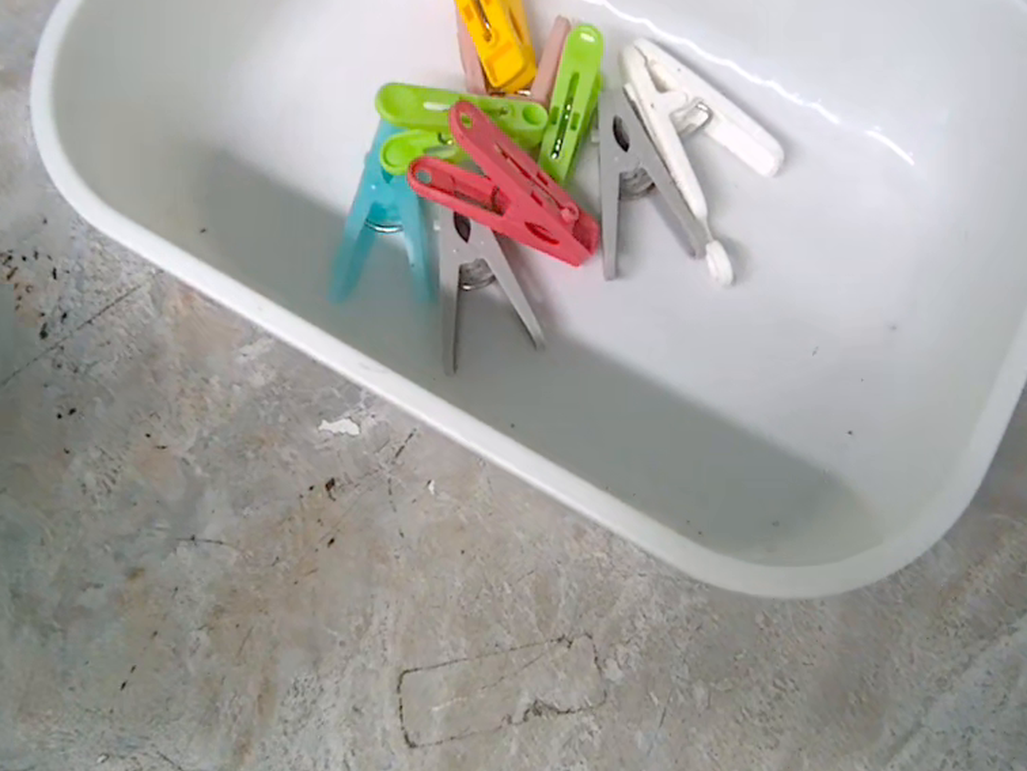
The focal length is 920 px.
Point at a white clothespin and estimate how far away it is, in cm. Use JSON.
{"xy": [703, 106], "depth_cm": 28.8}
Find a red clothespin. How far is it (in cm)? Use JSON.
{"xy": [503, 197], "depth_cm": 26.9}
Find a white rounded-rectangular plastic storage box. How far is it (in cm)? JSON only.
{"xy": [775, 423], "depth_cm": 26.5}
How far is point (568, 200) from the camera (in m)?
0.272
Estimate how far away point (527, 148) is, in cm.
27.5
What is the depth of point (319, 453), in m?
0.264
